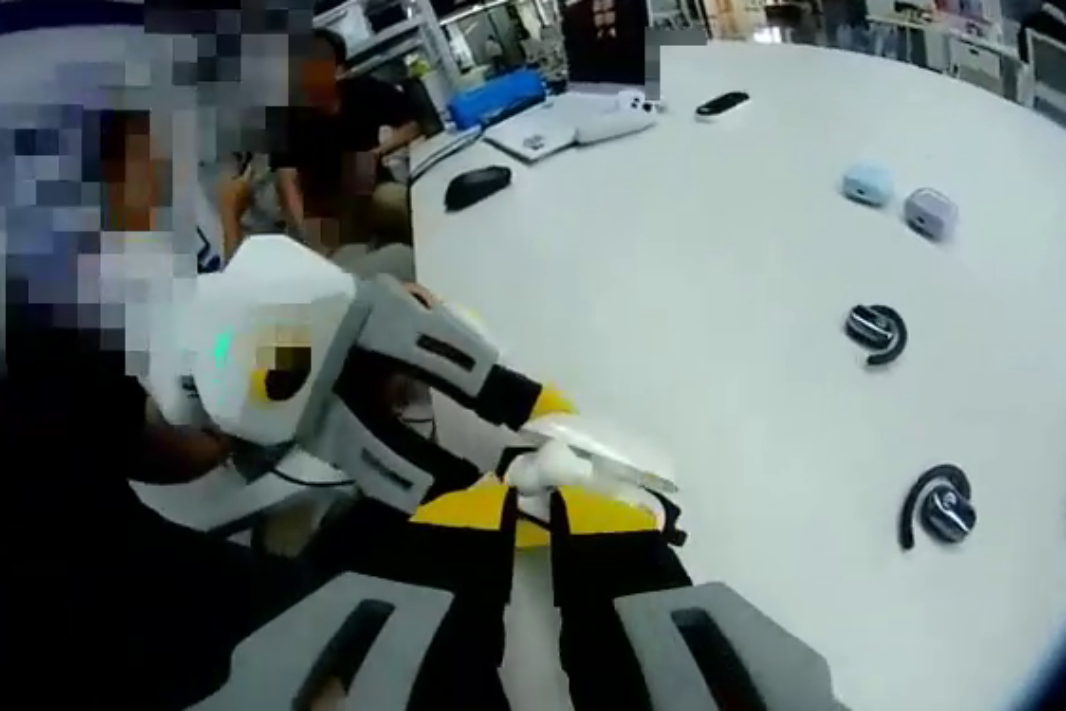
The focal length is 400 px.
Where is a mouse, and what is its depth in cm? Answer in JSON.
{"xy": [471, 186], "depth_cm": 51.3}
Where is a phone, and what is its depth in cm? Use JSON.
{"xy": [729, 101], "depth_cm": 49.3}
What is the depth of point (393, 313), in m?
0.161
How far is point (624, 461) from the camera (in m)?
0.123
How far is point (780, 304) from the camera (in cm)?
22.0
